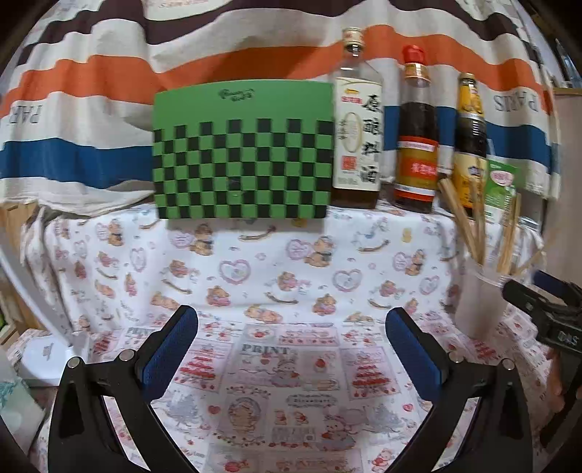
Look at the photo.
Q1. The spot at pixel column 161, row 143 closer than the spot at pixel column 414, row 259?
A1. Yep.

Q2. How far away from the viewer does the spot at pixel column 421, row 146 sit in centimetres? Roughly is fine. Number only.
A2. 23

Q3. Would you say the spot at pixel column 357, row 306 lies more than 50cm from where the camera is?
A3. Nope.

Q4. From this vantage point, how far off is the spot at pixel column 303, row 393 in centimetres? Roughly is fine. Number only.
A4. 17

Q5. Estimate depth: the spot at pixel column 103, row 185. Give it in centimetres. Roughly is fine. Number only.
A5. 23

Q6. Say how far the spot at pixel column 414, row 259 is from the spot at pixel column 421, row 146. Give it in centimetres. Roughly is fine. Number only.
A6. 15

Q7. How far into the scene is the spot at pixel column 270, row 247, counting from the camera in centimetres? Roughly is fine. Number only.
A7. 24

